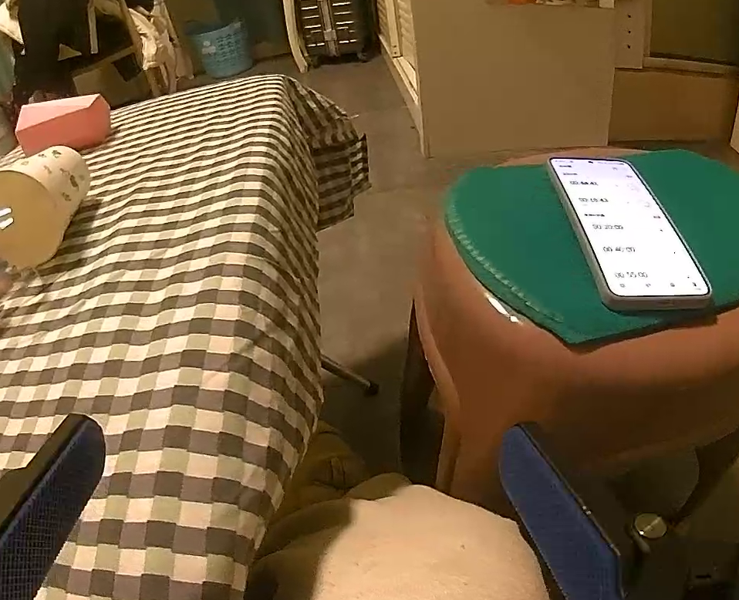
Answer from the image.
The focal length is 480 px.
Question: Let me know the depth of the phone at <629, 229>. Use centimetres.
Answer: The depth is 27.5 cm.

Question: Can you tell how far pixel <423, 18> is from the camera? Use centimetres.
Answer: The depth is 103.8 cm.

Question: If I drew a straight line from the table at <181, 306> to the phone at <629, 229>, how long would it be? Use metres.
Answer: 0.270 m

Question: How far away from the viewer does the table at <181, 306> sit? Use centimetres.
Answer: Around 20.6 cm.

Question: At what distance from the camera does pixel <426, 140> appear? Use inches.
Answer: Estimated at 50.9 in.

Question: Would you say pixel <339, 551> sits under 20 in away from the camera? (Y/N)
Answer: Y

